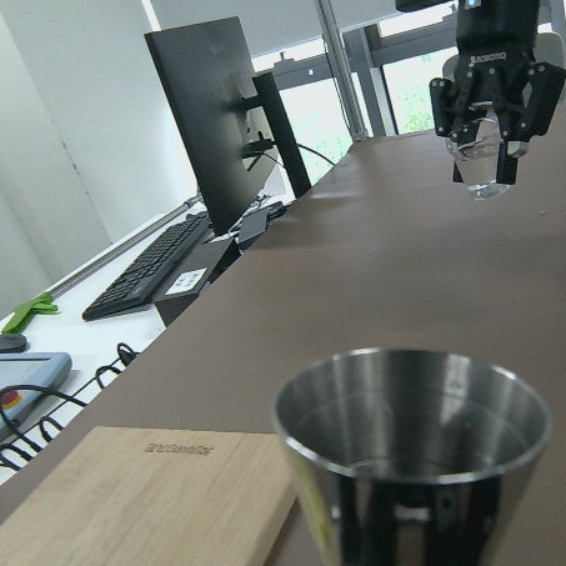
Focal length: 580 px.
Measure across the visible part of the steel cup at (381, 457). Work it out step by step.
Real size ≈ 7.1 cm
Edges: (287, 457), (537, 457)
Apparent size = 537 - 287 = 250 px
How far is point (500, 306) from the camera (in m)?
0.59
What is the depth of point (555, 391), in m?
0.46
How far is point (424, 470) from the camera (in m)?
0.20
